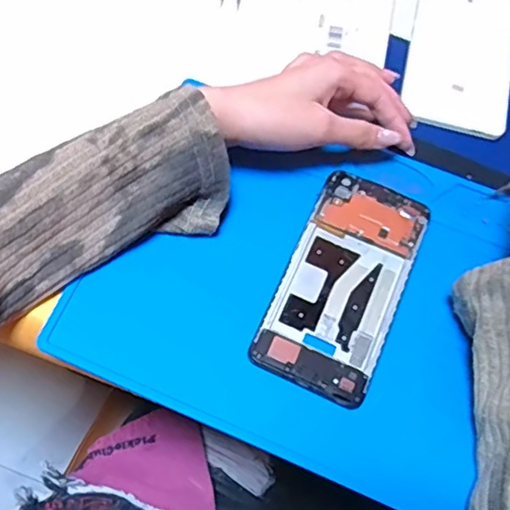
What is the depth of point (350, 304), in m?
0.365
